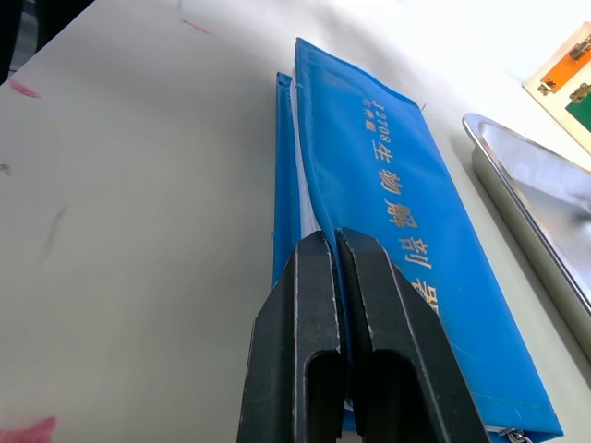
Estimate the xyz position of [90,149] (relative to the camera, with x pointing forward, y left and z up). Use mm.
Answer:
(106, 61, 20)

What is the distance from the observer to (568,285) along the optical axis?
0.168 m

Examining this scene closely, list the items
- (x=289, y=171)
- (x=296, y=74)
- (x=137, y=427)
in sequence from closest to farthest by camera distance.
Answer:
(x=137, y=427)
(x=289, y=171)
(x=296, y=74)

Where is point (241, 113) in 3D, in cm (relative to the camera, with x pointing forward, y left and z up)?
(15.0, 2.3, 4.4)

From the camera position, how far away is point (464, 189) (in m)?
0.208

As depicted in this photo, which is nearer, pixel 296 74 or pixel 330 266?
pixel 330 266

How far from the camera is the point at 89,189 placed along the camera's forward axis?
0.319 feet

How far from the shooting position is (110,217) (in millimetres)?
95

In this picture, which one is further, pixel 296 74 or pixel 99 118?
pixel 296 74

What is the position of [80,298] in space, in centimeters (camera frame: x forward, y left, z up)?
(7.9, 4.8, -1.8)

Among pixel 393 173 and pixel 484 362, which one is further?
pixel 393 173

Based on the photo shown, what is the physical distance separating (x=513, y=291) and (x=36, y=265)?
6.94 inches

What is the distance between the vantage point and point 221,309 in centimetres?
9.0

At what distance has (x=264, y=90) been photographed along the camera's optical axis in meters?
0.173

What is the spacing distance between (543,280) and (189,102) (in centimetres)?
18.6

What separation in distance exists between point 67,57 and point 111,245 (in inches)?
3.30

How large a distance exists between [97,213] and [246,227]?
4.1cm

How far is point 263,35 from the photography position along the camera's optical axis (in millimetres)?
225

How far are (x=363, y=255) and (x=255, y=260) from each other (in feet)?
0.125

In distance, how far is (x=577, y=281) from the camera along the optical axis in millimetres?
166

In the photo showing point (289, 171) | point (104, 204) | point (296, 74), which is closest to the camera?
point (104, 204)

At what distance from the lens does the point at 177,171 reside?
11.5 centimetres
